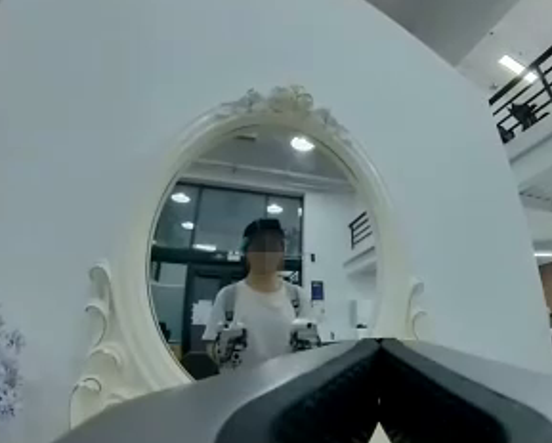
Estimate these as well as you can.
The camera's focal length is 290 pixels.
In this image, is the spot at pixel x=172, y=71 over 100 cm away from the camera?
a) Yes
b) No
b
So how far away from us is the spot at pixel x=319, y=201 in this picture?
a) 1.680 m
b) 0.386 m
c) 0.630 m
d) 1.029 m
c
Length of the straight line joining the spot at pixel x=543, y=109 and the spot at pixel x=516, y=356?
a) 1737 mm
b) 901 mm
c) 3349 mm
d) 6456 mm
c
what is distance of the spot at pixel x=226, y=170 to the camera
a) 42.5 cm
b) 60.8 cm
b
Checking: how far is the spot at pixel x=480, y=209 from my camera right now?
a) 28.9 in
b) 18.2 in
a
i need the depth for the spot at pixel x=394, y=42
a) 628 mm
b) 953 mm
b
